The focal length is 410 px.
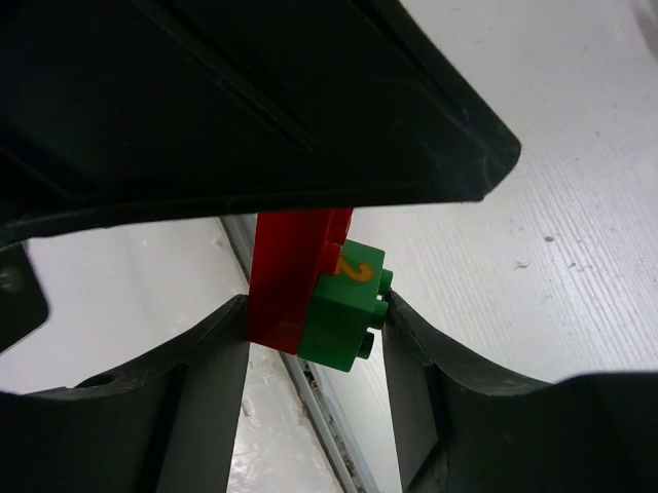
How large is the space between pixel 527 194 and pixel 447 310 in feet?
0.347

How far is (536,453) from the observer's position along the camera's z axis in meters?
0.041

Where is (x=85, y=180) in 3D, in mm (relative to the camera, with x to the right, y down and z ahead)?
(-40, -11, 67)

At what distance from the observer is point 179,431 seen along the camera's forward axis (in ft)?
0.243

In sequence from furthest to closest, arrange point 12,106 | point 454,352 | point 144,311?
point 144,311
point 454,352
point 12,106

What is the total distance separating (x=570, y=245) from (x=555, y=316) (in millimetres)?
54

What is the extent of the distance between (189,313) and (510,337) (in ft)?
0.931

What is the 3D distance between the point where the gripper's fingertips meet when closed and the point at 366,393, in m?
0.229

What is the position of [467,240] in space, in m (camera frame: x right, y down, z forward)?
(0.104, -0.007, 0.311)

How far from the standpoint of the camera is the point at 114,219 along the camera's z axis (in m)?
0.065

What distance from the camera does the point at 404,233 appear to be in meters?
0.324

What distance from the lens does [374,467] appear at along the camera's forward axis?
1.165ft

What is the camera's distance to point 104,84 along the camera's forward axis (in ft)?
0.202

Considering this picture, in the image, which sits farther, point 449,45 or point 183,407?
point 449,45

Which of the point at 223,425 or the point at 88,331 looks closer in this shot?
the point at 223,425

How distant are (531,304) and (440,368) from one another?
260 mm

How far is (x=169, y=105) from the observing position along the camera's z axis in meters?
0.063

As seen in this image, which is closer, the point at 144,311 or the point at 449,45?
the point at 449,45

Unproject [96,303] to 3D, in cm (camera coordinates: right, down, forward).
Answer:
(-24.5, 5.7, 42.1)

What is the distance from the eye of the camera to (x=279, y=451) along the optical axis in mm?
377

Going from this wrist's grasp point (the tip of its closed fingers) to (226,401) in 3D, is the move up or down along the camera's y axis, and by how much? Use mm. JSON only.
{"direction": "down", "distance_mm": 20}

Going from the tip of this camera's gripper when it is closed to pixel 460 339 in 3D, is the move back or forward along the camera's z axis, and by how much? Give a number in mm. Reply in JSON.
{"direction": "forward", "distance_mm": 172}

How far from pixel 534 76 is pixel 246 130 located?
0.950ft

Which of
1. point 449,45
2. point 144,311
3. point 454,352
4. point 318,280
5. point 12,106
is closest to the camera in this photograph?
point 12,106

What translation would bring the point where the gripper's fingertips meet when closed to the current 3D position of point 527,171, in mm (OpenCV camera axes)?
(148, -76, 144)

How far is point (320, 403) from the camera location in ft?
1.191

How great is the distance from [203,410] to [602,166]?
304 millimetres
